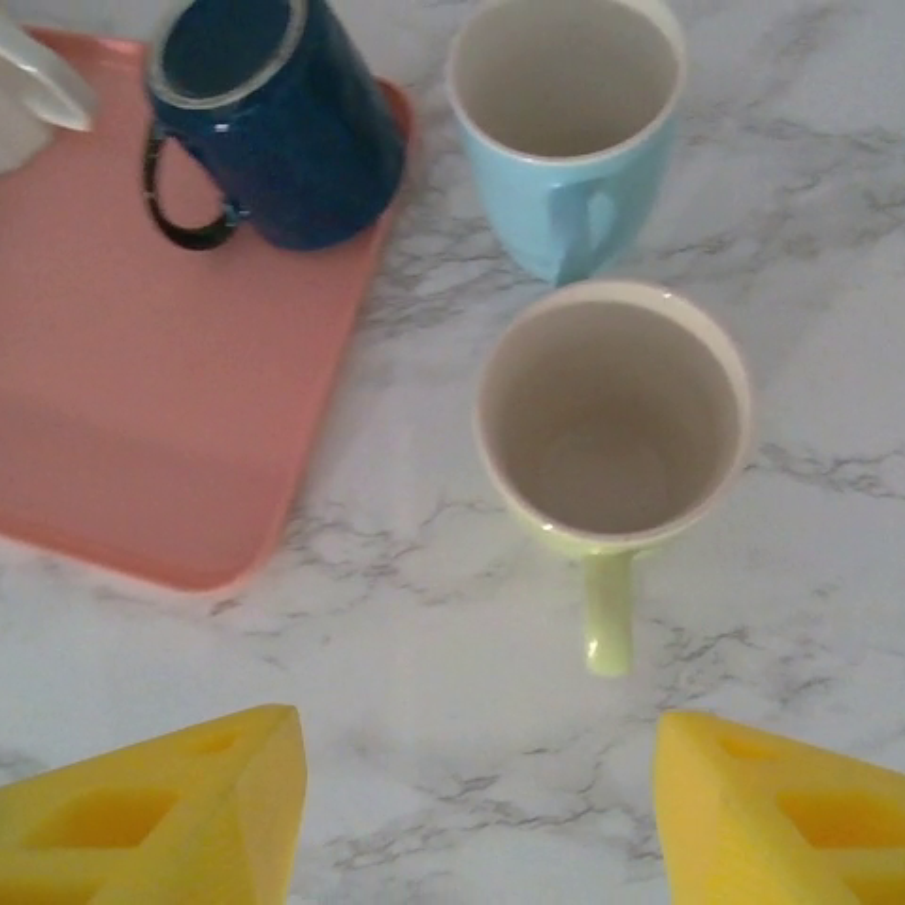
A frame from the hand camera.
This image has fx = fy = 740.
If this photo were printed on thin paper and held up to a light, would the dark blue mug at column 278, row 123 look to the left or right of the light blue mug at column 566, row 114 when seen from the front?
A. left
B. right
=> A
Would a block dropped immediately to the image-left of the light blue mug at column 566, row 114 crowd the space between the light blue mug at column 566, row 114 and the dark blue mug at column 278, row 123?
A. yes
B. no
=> A
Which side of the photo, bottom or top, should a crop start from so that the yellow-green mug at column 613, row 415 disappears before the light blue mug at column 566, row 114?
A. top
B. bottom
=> B
